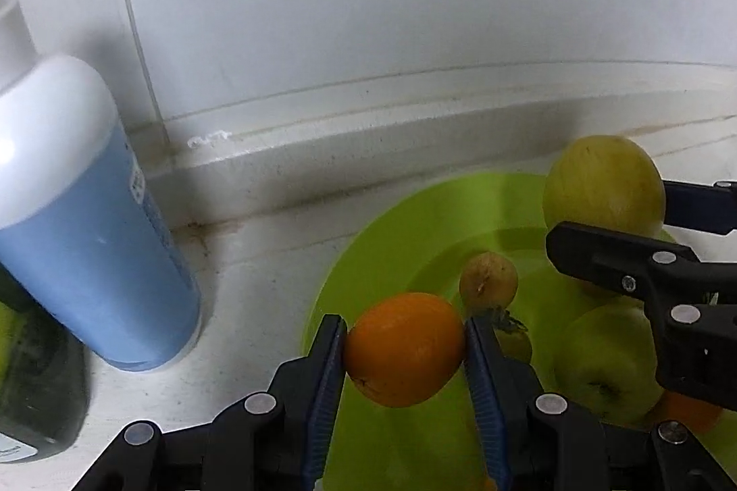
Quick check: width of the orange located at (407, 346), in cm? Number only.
3.4
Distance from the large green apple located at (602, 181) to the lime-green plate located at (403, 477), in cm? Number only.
12.8
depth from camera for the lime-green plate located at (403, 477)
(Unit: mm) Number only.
130
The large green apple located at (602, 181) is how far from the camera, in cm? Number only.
13.5
